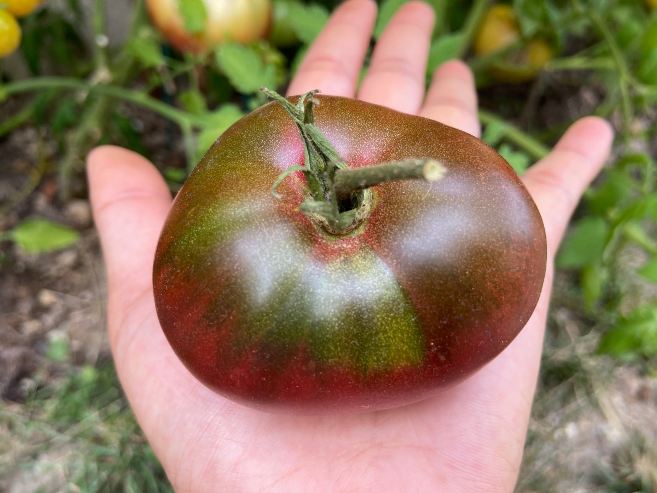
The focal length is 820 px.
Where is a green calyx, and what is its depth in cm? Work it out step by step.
Location: (336, 178)
Edge pixels: (260, 89), (433, 181)
Size in the image = √((433 − 260)² + (181 − 89)²) = 196 px
Real size ≈ 4.6 cm
Distance from the camera = focal length × real size / size in the image = 820 × 4.6 / 196 = 19.2 cm
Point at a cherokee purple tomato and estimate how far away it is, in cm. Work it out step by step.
Location: (352, 282)
Edge pixels: (155, 285), (545, 246)
Size in the image = √((545 − 155)² + (285 − 246)²) = 392 px
Real size ≈ 9.6 cm
Distance from the camera = focal length × real size / size in the image = 820 × 9.6 / 392 = 20.1 cm
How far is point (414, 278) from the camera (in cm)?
19.8
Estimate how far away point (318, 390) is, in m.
0.202
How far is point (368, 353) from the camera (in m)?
0.200
